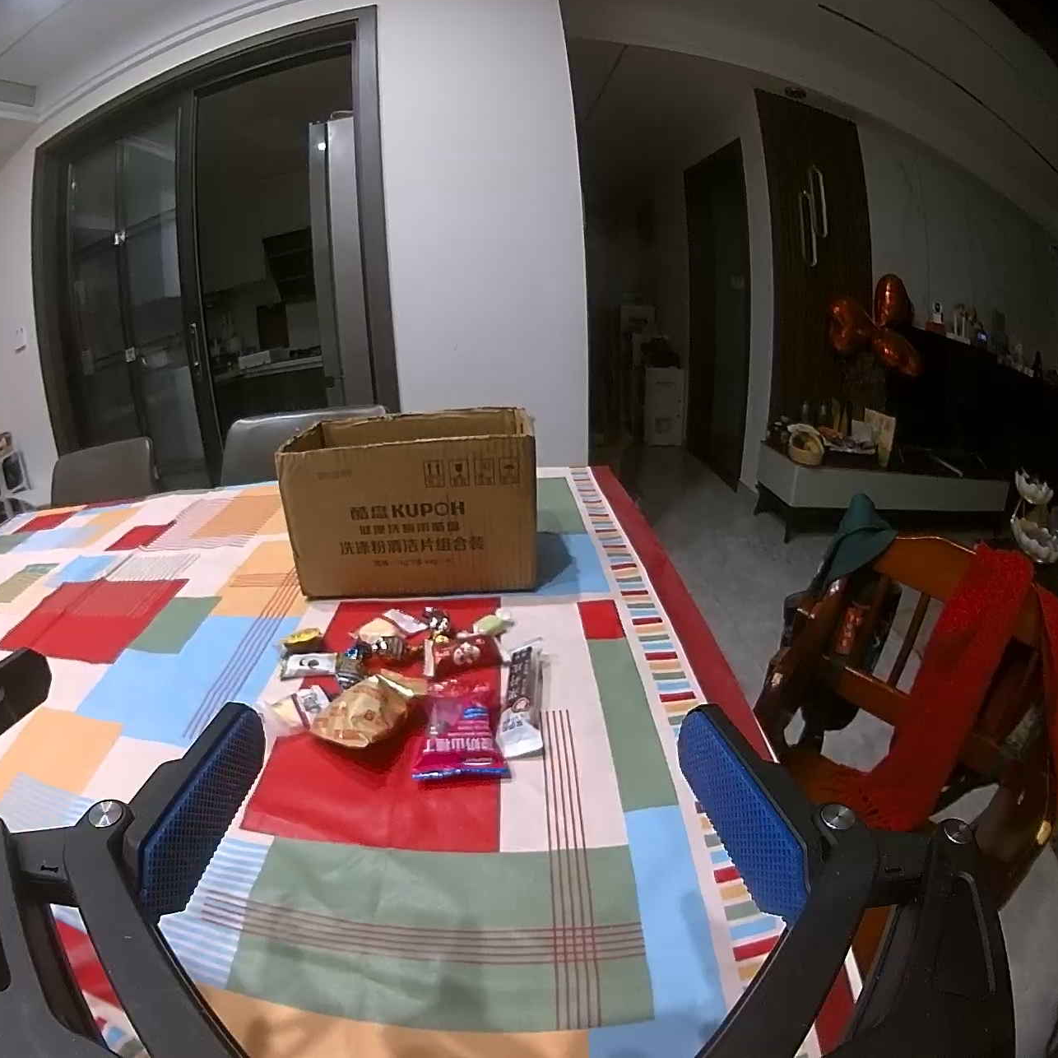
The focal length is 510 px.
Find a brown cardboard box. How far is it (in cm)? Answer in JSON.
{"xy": [424, 503], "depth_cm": 43.9}
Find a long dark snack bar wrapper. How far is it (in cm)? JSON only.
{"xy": [521, 717], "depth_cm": 31.2}
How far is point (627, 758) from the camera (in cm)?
29.5
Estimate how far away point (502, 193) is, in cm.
122.6
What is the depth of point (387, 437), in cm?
55.7
